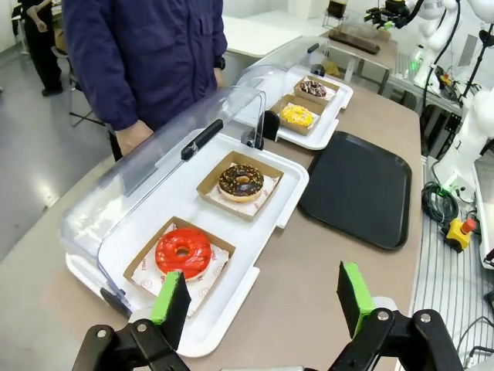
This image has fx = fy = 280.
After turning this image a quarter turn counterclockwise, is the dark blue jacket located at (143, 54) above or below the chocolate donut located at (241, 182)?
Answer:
below
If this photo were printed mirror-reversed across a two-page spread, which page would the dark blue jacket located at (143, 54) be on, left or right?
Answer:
right
